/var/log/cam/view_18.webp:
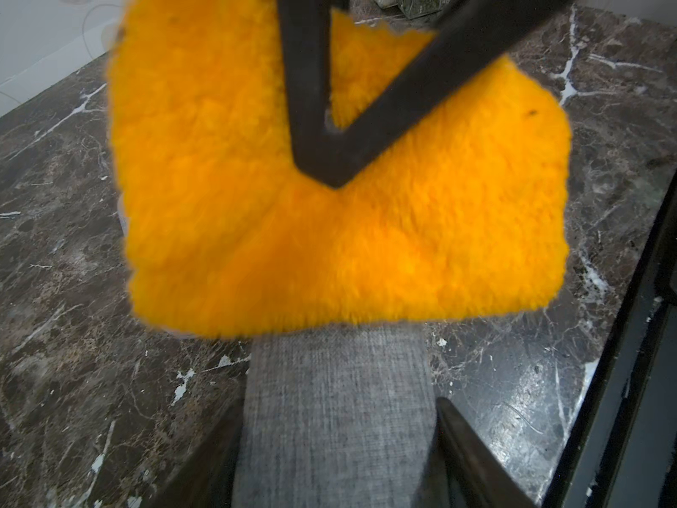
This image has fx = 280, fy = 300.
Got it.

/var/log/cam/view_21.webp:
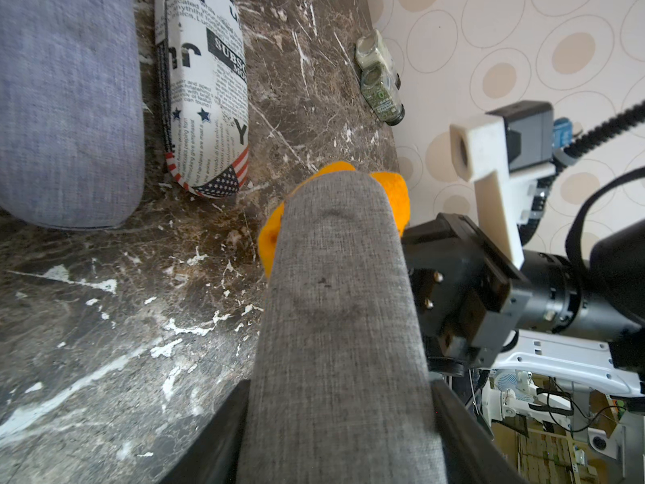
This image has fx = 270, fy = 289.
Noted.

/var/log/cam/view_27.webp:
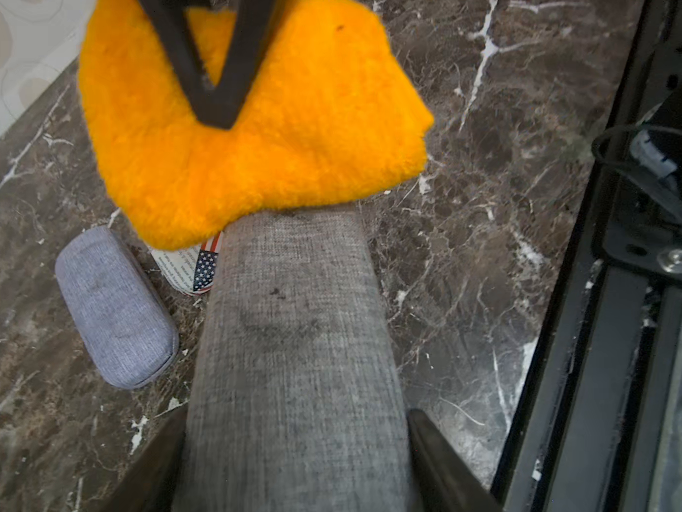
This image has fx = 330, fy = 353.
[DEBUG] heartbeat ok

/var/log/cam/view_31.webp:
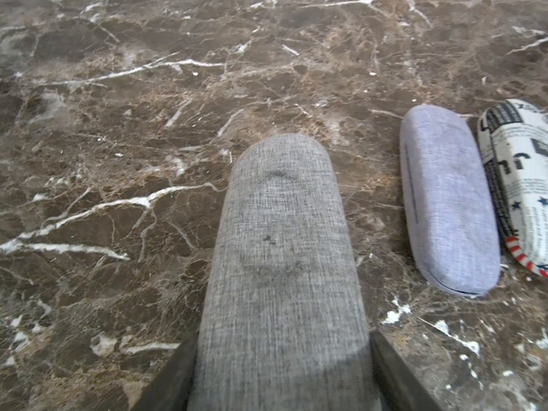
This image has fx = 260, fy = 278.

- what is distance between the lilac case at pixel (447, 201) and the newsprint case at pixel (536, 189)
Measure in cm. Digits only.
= 7.6
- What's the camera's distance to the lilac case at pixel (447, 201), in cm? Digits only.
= 18.3
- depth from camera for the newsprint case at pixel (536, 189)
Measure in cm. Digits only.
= 18.9
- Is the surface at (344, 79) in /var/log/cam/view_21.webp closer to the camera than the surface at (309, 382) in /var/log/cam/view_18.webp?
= Nope.
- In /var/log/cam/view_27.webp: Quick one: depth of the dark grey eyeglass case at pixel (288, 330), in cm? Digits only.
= 9.6
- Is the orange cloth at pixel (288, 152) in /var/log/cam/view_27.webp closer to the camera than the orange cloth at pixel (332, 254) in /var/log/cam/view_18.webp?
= Nope.
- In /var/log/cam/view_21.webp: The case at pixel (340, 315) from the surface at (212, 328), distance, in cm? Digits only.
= 15.8
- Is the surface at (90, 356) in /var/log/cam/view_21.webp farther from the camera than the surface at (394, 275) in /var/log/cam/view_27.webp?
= Nope.
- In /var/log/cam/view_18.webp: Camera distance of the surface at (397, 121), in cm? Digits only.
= 6.6
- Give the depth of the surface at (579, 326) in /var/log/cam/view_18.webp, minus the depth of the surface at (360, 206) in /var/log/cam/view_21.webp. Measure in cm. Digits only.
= 6.7
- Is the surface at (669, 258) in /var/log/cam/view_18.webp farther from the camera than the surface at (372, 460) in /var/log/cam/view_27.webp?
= Yep.
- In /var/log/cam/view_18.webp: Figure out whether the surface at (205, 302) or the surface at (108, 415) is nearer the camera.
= surface at (205, 302)
